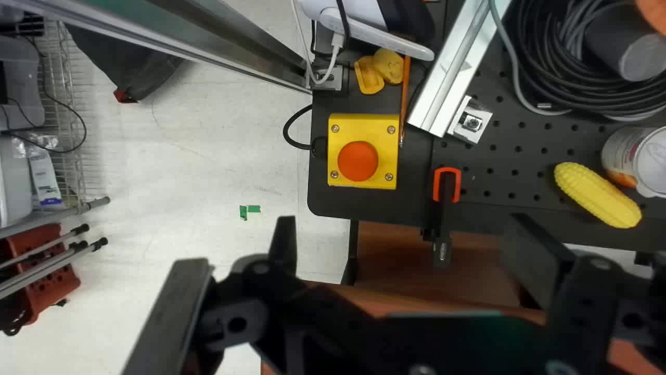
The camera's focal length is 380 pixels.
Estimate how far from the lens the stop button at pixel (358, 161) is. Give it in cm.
35.5 centimeters
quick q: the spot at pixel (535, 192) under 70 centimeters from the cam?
yes
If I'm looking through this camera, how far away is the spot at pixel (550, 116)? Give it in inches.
15.3 inches
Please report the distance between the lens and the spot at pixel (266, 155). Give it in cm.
122.0 centimeters
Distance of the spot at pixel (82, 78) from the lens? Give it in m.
1.284 meters
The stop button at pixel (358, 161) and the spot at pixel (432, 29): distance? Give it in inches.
6.1 inches
